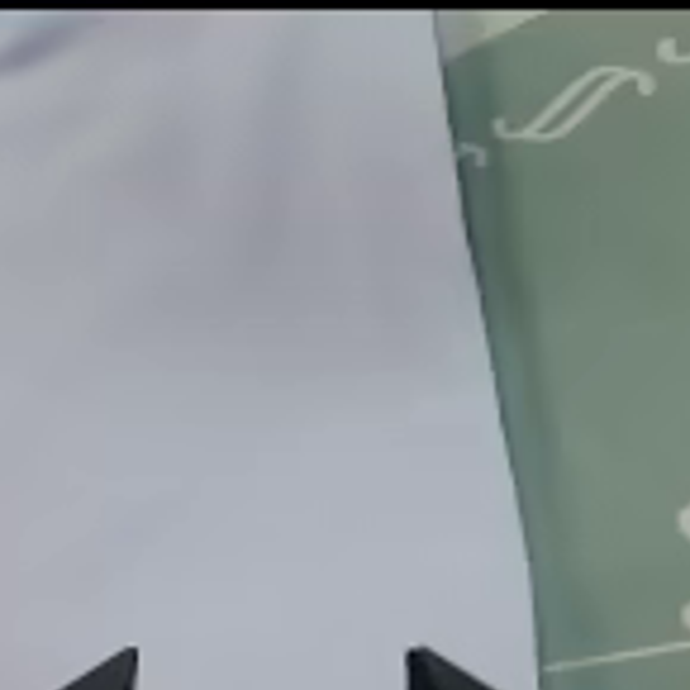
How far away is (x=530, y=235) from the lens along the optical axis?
247mm

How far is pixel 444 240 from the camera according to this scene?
10.06 inches

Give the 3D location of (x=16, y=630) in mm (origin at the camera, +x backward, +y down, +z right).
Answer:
(-328, 89, -103)

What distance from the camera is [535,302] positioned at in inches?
9.78

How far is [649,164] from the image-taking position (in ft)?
0.774

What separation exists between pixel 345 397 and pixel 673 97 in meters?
0.098

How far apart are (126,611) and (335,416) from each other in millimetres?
93

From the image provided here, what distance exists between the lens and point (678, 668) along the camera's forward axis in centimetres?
24.5

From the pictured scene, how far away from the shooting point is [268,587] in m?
0.288

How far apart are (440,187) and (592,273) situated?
0.039m

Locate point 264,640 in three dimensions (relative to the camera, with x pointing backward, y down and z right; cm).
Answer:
(-29.1, 8.0, -2.2)

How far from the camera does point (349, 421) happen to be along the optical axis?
27.1 centimetres

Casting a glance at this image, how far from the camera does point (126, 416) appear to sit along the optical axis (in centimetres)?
29.9

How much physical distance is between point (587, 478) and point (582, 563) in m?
0.020

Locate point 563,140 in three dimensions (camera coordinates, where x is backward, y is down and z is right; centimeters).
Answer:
(-24.3, -4.3, 4.6)

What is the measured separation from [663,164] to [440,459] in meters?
0.081

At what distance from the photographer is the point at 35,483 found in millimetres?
316

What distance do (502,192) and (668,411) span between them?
0.060 m
